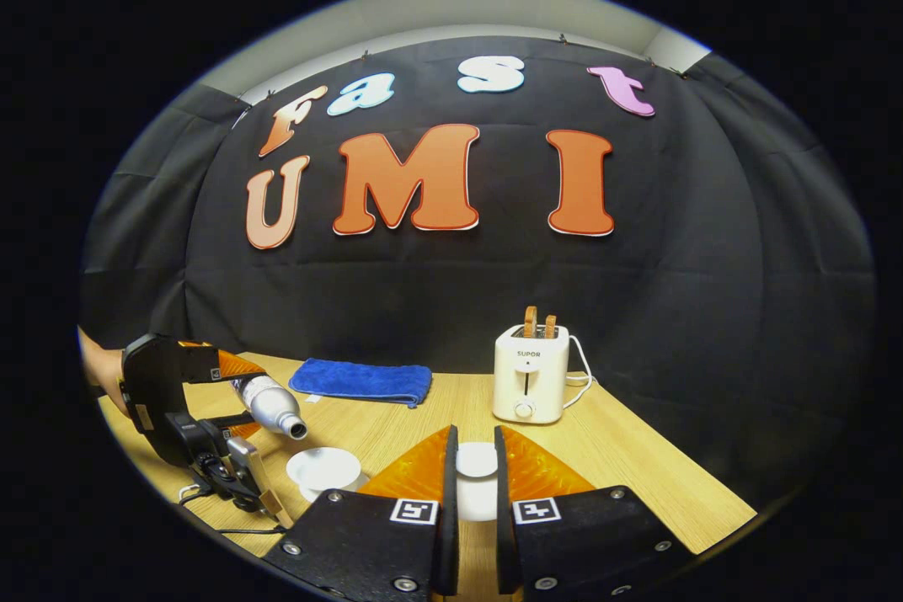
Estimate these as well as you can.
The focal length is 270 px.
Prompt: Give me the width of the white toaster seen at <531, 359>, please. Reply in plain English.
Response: The estimated width of the white toaster seen at <531, 359> is 11.9 cm.

